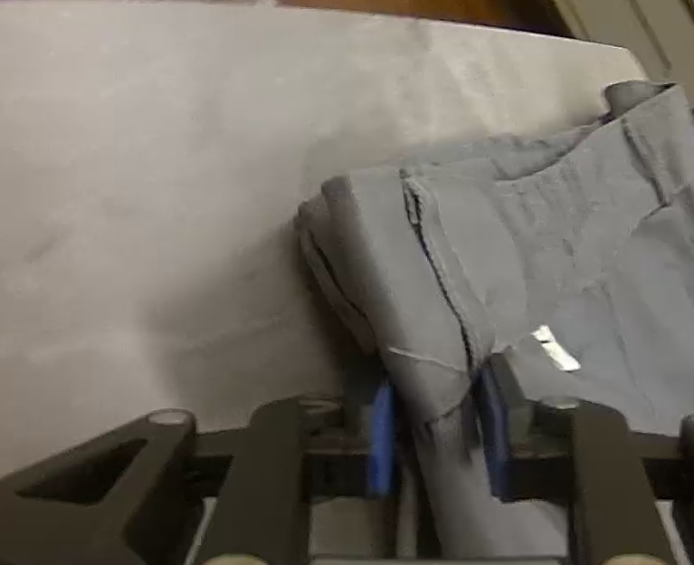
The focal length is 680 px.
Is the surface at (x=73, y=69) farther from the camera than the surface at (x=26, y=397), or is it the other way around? surface at (x=73, y=69)
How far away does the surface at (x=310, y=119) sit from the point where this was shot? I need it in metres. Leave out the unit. 0.204
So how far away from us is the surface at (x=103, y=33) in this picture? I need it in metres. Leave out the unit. 0.158
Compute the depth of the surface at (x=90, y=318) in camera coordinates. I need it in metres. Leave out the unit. 0.135
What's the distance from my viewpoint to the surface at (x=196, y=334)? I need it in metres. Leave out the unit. 0.153
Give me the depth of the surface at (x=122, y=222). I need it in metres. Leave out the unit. 0.148
